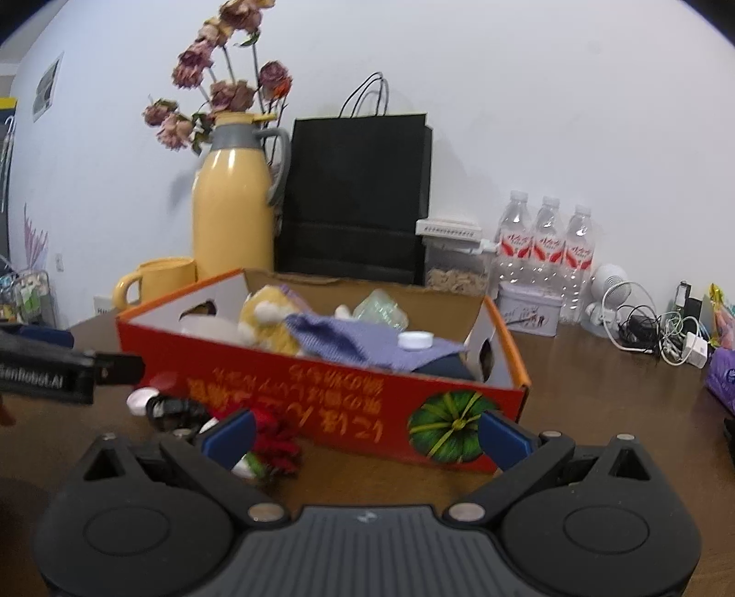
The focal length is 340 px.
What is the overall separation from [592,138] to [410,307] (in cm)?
51.0

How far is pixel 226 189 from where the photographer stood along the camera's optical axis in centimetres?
44.8

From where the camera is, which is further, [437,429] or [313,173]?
[313,173]

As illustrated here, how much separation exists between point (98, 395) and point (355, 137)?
0.53 meters

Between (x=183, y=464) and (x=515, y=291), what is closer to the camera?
(x=183, y=464)

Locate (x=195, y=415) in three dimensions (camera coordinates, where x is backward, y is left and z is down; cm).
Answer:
(-22.6, 12.9, 6.3)

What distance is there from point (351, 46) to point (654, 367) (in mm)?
833

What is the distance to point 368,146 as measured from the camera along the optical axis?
51.1 cm

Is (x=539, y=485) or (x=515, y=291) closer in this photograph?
(x=539, y=485)

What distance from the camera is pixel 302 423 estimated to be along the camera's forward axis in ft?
0.74

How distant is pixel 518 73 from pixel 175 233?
3.019 feet

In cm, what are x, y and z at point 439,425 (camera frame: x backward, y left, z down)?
(-20.2, -4.4, 5.8)

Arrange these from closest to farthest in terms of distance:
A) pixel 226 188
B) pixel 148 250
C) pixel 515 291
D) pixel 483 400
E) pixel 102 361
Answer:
pixel 102 361 → pixel 483 400 → pixel 226 188 → pixel 515 291 → pixel 148 250

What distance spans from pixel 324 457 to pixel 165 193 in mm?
917

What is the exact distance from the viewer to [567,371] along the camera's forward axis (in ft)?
1.24

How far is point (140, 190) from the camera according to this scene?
81.1 cm

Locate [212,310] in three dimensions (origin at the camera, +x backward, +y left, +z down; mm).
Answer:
(-377, 185, -24)

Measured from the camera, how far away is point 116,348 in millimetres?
339

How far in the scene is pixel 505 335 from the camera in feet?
0.87

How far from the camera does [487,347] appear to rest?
1.025 ft

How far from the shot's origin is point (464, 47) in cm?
47.9

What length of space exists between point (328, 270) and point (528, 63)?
0.58m

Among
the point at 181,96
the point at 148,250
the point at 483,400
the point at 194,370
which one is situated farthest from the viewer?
the point at 148,250
